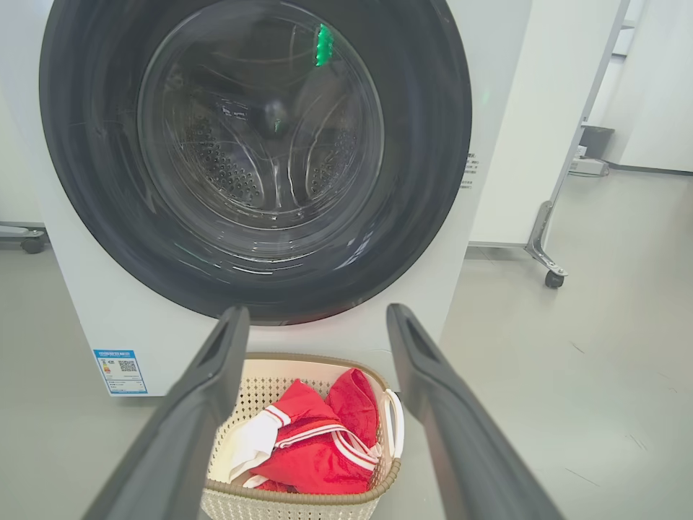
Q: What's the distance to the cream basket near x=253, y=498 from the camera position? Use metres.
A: The cream basket near x=253, y=498 has a depth from the camera of 0.359 metres.
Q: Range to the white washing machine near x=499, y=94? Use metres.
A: Relative to the camera, the white washing machine near x=499, y=94 sits at a depth of 0.444 metres.
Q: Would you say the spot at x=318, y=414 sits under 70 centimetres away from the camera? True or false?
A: True
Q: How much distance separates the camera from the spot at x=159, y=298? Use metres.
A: The spot at x=159, y=298 is at a depth of 0.487 metres.
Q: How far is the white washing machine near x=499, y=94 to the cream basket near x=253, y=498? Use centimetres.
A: distance from the white washing machine near x=499, y=94 to the cream basket near x=253, y=498 is roughly 54.3 centimetres
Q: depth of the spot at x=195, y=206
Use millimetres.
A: The z-distance from the camera to the spot at x=195, y=206 is 468 millimetres.
